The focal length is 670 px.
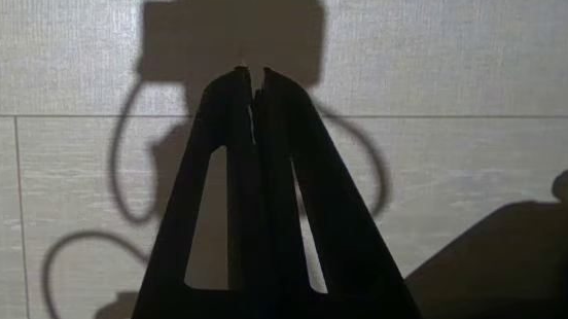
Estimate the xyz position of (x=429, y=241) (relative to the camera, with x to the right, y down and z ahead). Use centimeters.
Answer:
(11.2, 6.4, 55.2)

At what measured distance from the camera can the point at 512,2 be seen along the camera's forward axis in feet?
1.65

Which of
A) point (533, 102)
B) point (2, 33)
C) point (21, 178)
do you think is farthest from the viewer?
point (533, 102)

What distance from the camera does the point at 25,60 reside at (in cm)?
46.6

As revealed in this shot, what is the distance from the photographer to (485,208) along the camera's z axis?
550 mm

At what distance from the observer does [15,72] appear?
1.536 ft

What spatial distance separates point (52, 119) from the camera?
0.48 metres

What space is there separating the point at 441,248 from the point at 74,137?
301 millimetres

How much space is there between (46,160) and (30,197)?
0.109ft

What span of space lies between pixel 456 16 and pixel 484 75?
5.0cm

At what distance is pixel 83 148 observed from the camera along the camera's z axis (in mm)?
491

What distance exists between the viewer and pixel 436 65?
0.51 m

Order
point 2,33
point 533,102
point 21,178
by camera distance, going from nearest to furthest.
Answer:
point 2,33
point 21,178
point 533,102

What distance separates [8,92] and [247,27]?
183mm

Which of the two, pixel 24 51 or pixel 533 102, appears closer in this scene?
pixel 24 51

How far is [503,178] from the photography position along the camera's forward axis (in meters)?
0.54

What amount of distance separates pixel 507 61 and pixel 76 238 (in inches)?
13.90

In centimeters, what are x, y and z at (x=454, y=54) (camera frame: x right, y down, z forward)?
(12.3, -7.9, 50.9)

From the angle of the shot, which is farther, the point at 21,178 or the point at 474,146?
the point at 474,146

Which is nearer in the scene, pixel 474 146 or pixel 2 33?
pixel 2 33

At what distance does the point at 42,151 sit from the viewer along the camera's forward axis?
488 mm

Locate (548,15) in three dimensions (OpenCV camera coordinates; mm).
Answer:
(191, -106, 510)

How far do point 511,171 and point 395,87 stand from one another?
0.12 m
